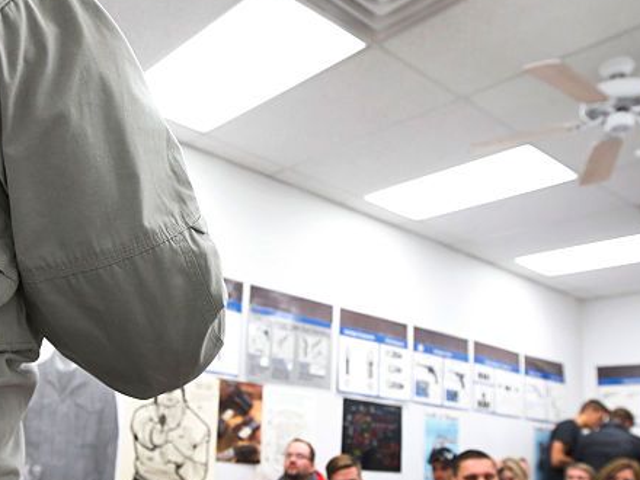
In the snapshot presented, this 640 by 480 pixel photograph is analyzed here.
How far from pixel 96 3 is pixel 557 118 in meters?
3.78

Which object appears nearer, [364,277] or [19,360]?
[19,360]

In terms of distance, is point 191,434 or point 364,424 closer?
point 191,434

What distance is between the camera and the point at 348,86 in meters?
3.81

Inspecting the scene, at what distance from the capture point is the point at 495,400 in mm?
6465

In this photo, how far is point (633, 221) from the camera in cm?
562

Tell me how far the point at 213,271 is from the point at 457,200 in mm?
4816

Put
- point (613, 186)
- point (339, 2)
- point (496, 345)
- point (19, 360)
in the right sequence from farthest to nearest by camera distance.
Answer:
point (496, 345) > point (613, 186) > point (339, 2) > point (19, 360)

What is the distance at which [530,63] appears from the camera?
3558 mm

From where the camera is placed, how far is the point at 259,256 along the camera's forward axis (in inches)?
192

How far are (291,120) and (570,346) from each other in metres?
4.75

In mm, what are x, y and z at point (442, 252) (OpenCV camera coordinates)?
(1033, 120, 6354)

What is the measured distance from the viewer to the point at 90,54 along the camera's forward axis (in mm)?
616

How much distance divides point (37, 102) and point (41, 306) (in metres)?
0.17

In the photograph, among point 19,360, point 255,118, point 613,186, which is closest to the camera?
point 19,360

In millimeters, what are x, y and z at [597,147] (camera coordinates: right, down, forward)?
(1362, -448, 3784)

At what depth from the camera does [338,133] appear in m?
4.34

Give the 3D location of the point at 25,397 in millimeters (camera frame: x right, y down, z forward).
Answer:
(-264, 141, 622)

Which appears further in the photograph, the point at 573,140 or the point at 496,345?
the point at 496,345

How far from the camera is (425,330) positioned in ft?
19.6

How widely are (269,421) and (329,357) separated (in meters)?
0.70

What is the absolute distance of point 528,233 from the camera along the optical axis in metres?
5.95

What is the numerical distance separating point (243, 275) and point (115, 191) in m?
4.18
